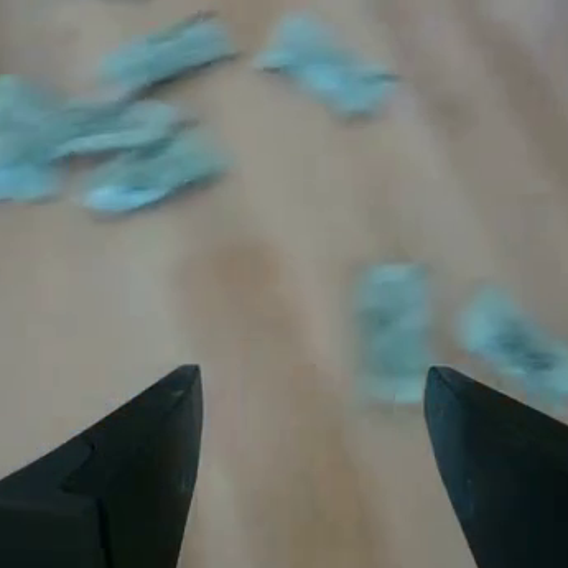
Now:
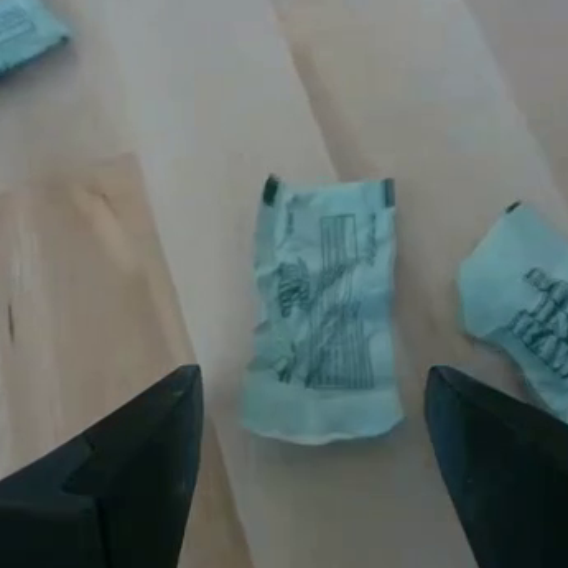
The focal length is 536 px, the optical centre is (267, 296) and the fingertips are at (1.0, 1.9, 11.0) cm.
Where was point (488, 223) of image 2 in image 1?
[470, 290]
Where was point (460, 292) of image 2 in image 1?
[460, 327]
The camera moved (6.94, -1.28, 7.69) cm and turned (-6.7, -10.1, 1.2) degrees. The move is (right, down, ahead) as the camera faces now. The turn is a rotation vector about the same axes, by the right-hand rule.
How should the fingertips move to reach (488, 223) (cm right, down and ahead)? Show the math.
In image 1: (470, 290)
Lens distortion: small
Corrected for the turn = (470, 290) rotated by (6.7, 10.1, -1.2) degrees = (589, 218)
Parallax in x = 589 - 488 = 101 px
Pixels from centre = 589 - 267 = 322 px
Depth = (focal length × move right - pixels from centre × move ahead) / parallax = (536 × 6.94 - 322 × 7.69) / 101 = (3719.84 - 2476.18) / 101 = 1243.66 / 101 = 12.3 cm
Right of the camera = (x - centre x) × depth / focal length = (488 - 267) × 12.3 / 536 = 5.1 cm
Down from the camera = (y - centre y) × depth / focal length = (223 - 296) × 12.3 / 536 = -1.7 cm
Offset = (right, down, depth) - fingertips = (5.1, -1.7, 12.3) - (1.0, 1.9, 11.0) = (4.1, -3.6, 1.3) cm
Would the fingertips close on that exact spot? no
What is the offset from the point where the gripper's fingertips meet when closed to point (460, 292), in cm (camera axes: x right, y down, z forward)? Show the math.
In image 1: (460, 327)
Lens distortion: small
Corrected for the turn = (460, 327) rotated by (6.7, 10.1, -1.2) degrees = (575, 259)
Parallax in x = 575 - 460 = 115 px
Pixels from centre = 575 - 267 = 308 px
Depth = (focal length × move right - pixels from centre × move ahead) / parallax = (536 × 6.94 - 308 × 7.69) / 115 = (3719.84 - 2368.52) / 115 = 1351.32 / 115 = 11.8 cm
Right of the camera = (x - centre x) × depth / focal length = (460 - 267) × 11.8 / 536 = 4.2 cm
Down from the camera = (y - centre y) × depth / focal length = (292 - 296) × 11.8 / 536 = -0.1 cm
Offset = (right, down, depth) - fingertips = (4.2, -0.1, 11.8) - (1.0, 1.9, 11.0) = (3.2, -2.0, 0.8) cm
Would the fingertips close on that exact spot? maybe
